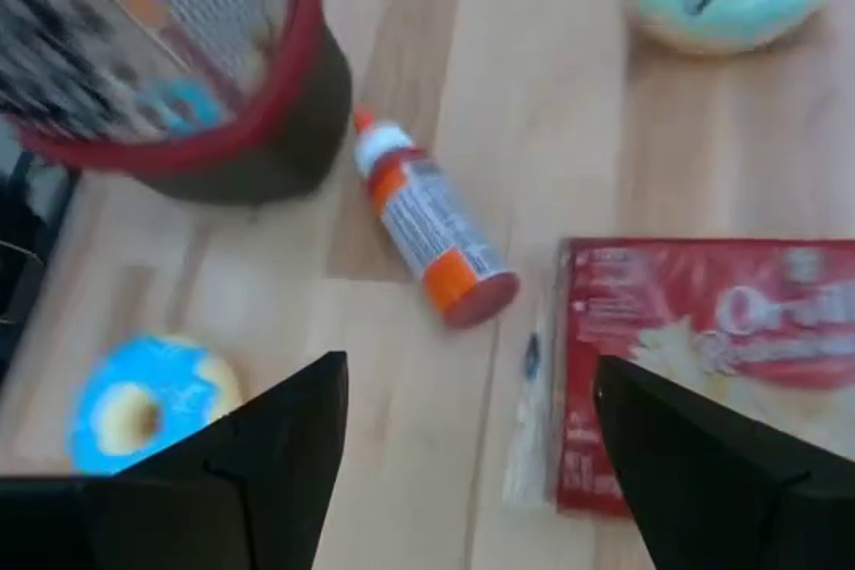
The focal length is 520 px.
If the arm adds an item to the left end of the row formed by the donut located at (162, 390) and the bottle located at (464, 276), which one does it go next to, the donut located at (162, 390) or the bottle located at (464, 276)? The donut
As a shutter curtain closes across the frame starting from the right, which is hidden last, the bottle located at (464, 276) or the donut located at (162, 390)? The donut
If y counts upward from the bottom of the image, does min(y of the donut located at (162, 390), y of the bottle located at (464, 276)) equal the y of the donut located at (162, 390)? Yes
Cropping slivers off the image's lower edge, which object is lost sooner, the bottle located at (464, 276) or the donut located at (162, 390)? The donut
